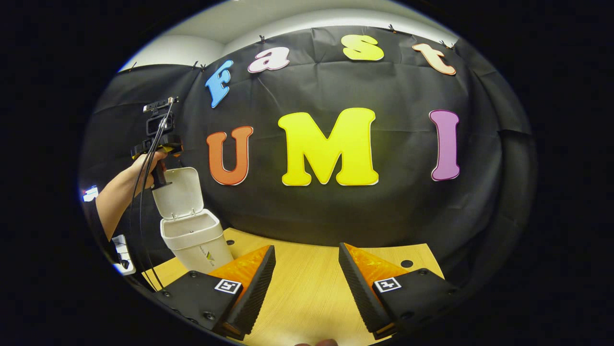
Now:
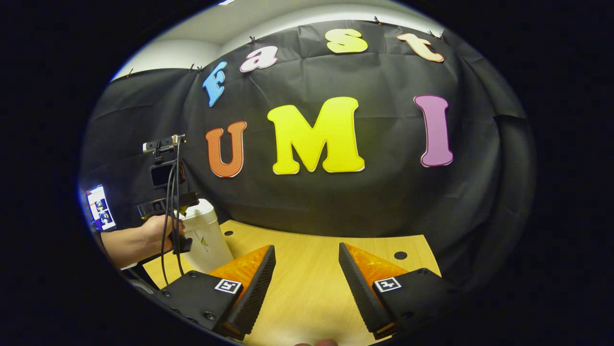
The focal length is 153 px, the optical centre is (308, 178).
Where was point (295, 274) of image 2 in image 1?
[305, 286]
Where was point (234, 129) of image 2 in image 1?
[239, 134]
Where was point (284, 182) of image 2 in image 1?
[292, 193]
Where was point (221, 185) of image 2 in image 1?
[222, 193]
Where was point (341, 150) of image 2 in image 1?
[356, 163]
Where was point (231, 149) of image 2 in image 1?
[235, 156]
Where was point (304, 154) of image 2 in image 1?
[317, 165]
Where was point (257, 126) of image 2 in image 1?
[265, 132]
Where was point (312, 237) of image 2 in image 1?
[318, 247]
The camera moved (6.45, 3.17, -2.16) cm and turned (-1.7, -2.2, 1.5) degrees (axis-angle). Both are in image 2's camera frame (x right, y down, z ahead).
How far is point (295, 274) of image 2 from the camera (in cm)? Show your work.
In image 1: (305, 286)
Lens distortion: too large to triangulate
Depth ≈ 44.0 cm
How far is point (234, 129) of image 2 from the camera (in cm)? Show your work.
In image 1: (239, 134)
Lens distortion: too large to triangulate
Depth ≈ 65.8 cm
